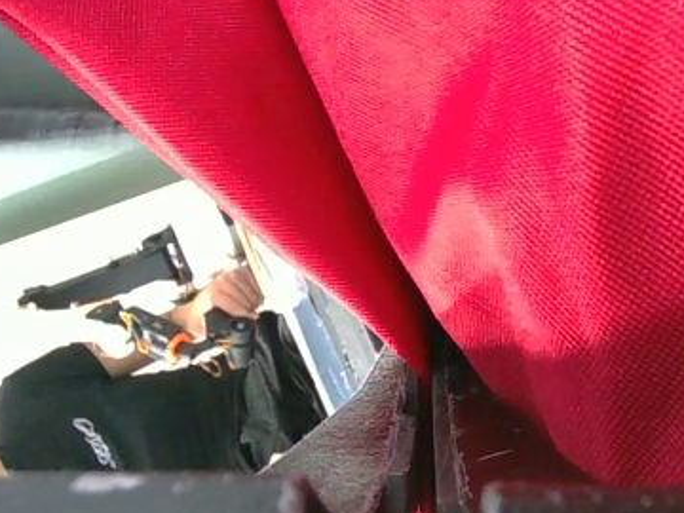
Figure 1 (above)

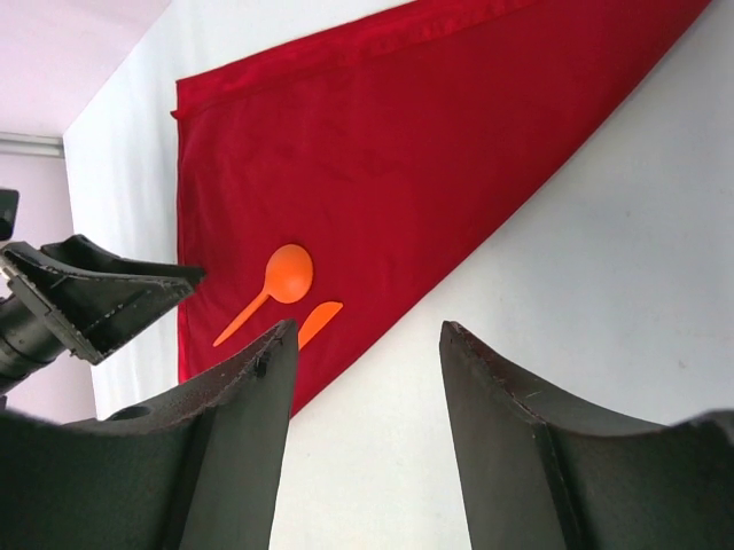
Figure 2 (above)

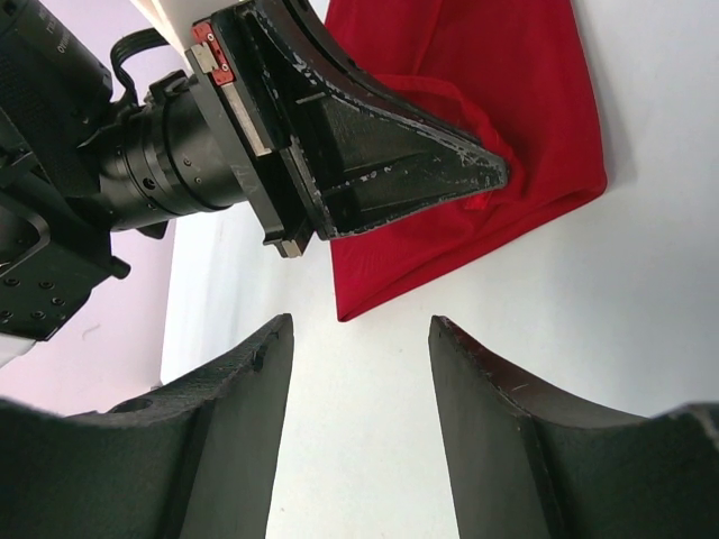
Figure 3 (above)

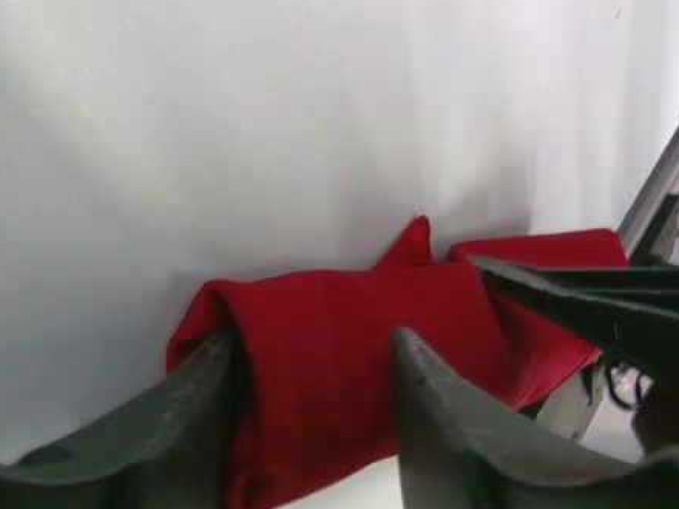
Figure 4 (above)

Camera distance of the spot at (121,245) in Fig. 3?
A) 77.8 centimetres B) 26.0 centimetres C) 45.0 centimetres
A)
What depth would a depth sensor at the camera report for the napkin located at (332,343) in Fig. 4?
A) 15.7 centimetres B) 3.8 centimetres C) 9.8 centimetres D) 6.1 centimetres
A)
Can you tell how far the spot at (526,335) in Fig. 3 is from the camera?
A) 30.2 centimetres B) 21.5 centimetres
B)
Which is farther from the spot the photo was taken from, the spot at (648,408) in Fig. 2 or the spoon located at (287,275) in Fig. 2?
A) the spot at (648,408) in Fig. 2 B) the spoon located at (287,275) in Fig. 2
B)
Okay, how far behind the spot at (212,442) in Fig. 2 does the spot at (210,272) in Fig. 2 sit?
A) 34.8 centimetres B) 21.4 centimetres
A)
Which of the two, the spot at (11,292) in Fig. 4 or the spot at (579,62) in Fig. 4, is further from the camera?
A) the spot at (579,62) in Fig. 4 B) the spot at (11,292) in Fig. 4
A)
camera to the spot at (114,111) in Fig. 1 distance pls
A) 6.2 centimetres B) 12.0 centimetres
B)
